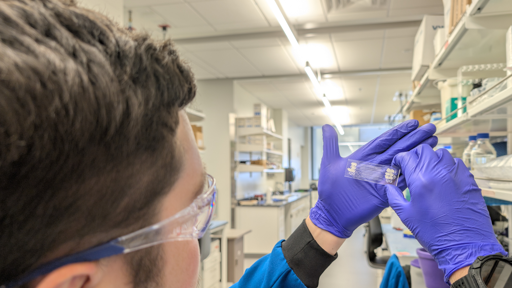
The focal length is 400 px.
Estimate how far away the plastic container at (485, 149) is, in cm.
181.8
